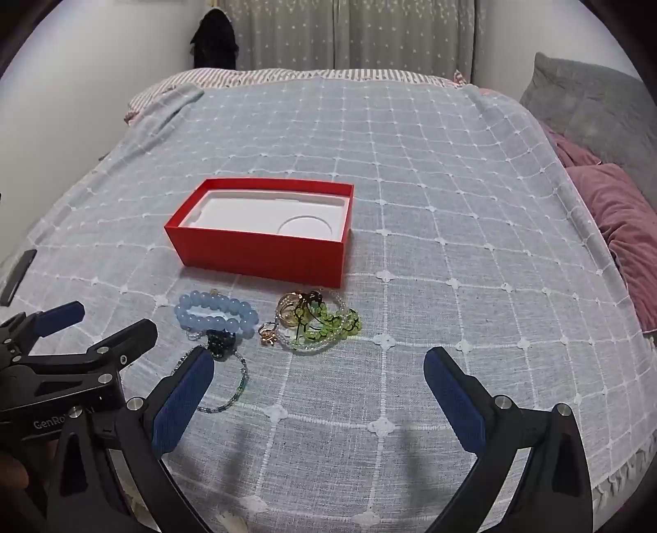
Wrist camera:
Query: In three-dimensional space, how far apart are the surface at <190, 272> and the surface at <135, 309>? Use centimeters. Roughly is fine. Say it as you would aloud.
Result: Eight centimetres.
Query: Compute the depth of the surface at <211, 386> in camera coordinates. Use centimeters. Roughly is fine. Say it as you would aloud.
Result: Seventeen centimetres.
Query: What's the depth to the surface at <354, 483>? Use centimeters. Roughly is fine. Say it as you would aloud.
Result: Twelve centimetres.
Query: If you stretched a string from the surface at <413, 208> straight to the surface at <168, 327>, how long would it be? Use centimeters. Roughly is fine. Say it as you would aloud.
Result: Thirty-three centimetres.
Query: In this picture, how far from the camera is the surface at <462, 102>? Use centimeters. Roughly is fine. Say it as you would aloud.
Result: Fifty-seven centimetres.
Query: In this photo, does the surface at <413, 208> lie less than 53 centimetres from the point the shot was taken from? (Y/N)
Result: Y.
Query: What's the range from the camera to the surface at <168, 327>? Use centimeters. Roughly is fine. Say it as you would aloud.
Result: Twenty centimetres.
